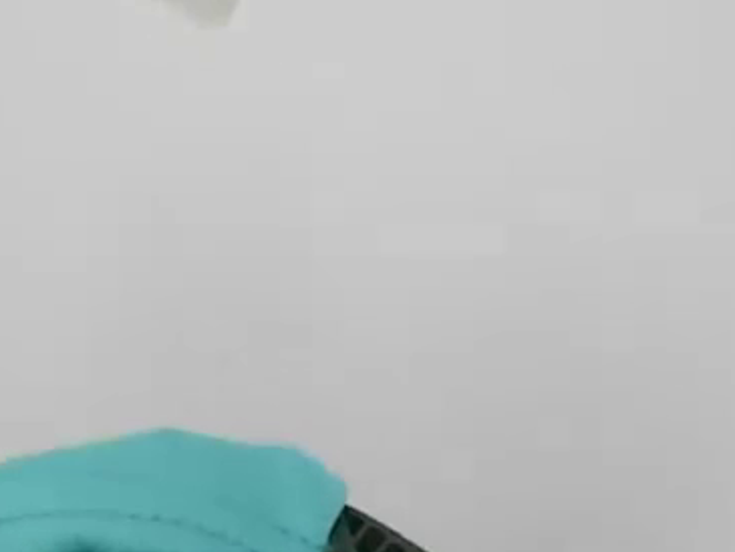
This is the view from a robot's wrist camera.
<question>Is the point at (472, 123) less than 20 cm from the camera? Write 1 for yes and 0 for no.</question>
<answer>0</answer>
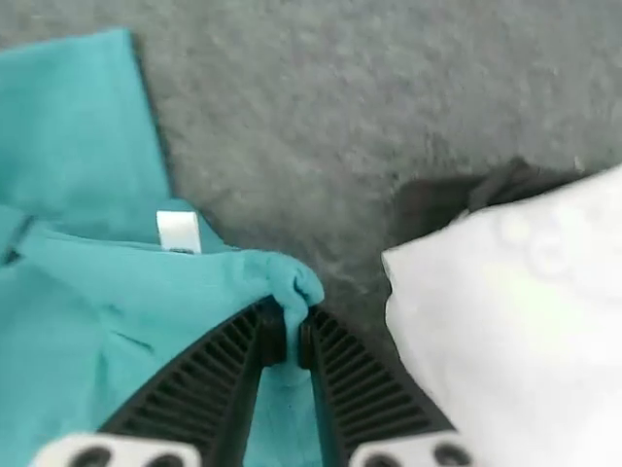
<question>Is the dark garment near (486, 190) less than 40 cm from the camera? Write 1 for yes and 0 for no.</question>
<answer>1</answer>
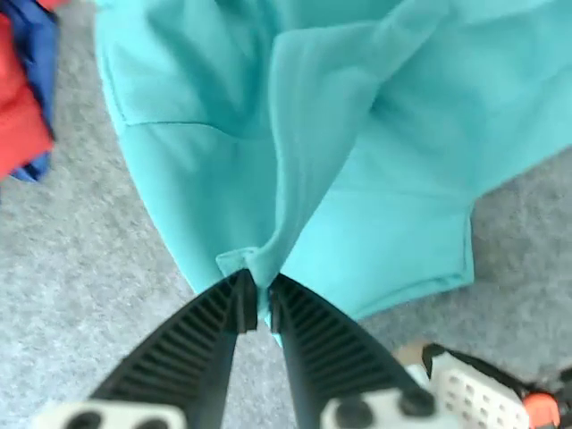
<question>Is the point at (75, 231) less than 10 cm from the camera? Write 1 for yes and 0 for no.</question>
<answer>0</answer>
